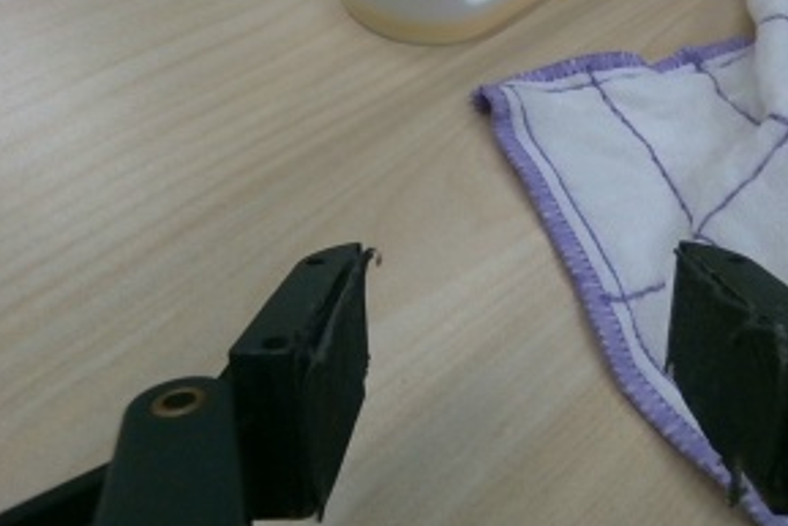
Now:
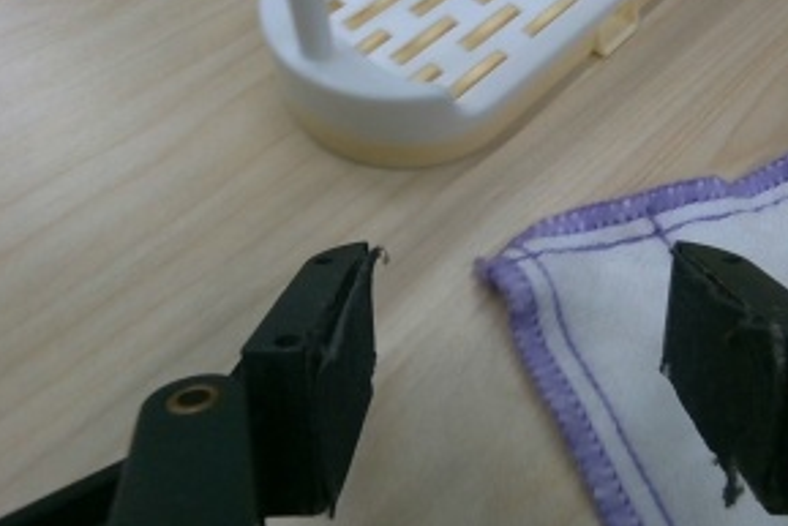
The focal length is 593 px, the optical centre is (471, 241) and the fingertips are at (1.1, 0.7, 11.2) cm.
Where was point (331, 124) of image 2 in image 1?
[376, 4]
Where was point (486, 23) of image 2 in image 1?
out of view
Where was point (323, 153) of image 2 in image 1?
[367, 32]
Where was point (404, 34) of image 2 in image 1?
out of view
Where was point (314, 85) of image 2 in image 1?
out of view
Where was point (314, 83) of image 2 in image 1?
out of view
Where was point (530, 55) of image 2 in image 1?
out of view
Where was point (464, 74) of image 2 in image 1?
out of view
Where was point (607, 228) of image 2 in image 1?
[560, 80]
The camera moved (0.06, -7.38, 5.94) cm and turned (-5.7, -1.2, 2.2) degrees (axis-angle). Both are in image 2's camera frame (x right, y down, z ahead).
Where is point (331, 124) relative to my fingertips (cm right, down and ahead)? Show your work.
In image 1: (376, 4)
Lens distortion: small
Corrected for the turn = (376, 4) rotated by (5.7, 1.2, -2.2) degrees = (374, -63)
Shift in y = -63 - 124 = -187 px
Pixels from centre = -63 - 241 = -304 px
Depth = (focal length * move down - pixels from centre * move ahead) / shift = (593 * (-7.38) - (-304) * 5.94) / (-187) = (-4376.34 - (-1805.76)) / (-187) = -2570.58 / (-187) = 13.7 cm
Right of the camera = (x - centre x) * depth / focal length = (331 - 471) * 13.7 / 593 = -3.2 cm
Down from the camera = (y - centre y) * depth / focal length = (124 - 241) * 13.7 / 593 = -2.7 cm
Offset = (right, down, depth) - fingertips = (-3.2, -2.7, 13.7) - (1.1, 0.7, 11.2) = (-4.3, -3.4, 2.5) cm
Between the fingers? no
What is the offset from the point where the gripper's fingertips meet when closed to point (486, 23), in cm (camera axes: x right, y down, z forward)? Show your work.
In image 1: out of view, so can't triangulate
Estimated depth ≈ 15.6 cm
Right of the camera = (x - centre x) * depth / focal length = (486 - 471) * 15.6 / 593 = 0.4 cm
Down from the camera = (y - centre y) * depth / focal length = (23 - 241) * 15.6 / 593 = -5.7 cm
Offset = (right, down, depth) - fingertips = (0.4, -5.7, 15.6) - (1.1, 0.7, 11.2) = (-0.7, -6.4, 4.4) cm
Between the fingers? no
